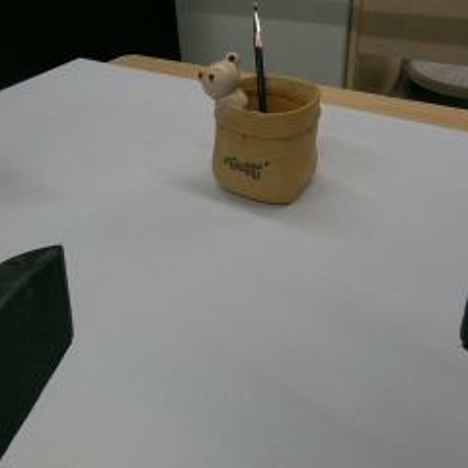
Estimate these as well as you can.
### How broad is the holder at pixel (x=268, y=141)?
2.9 inches

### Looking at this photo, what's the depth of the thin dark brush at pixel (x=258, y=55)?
13.0 inches

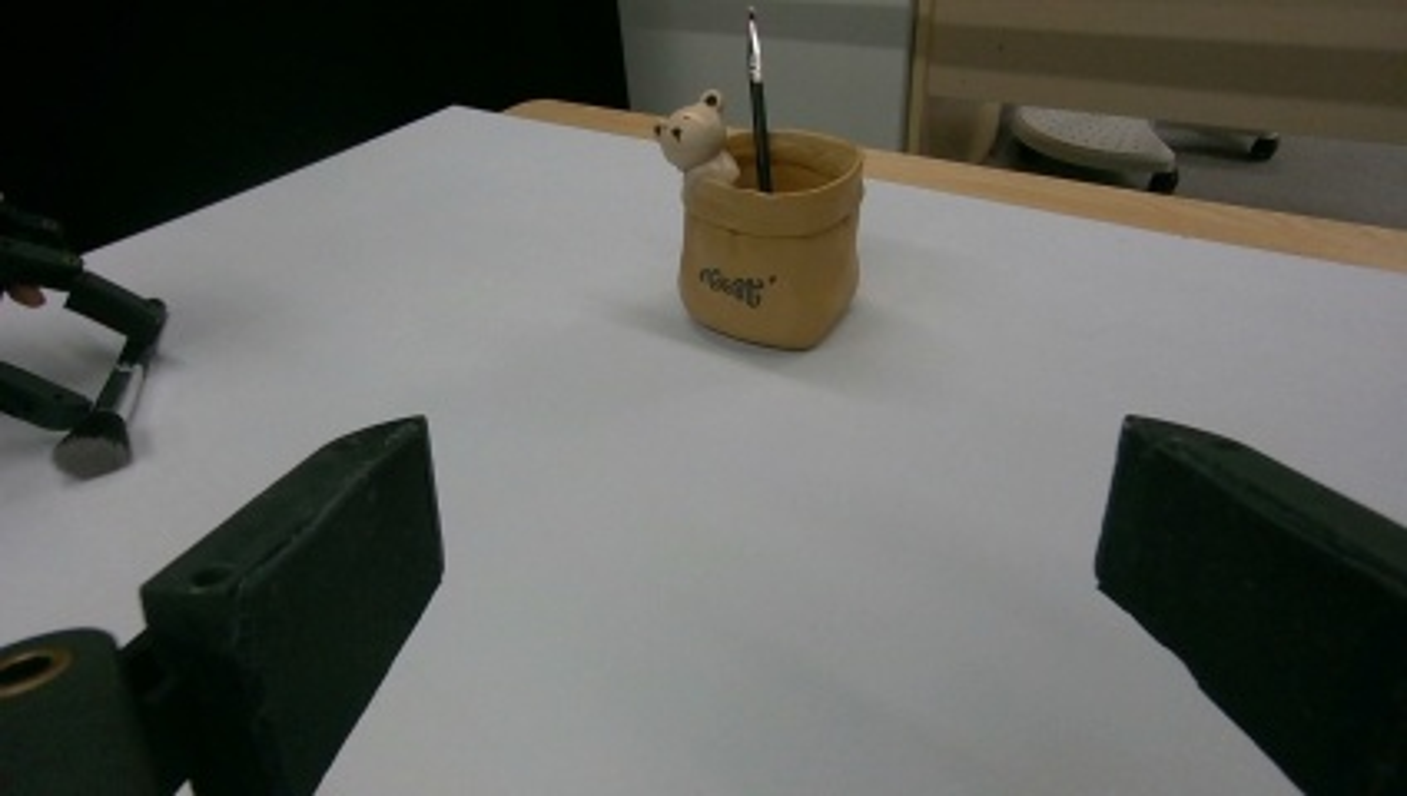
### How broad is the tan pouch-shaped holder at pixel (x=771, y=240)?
2.9 inches

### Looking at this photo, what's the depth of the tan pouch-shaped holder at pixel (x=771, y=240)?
11.6 inches

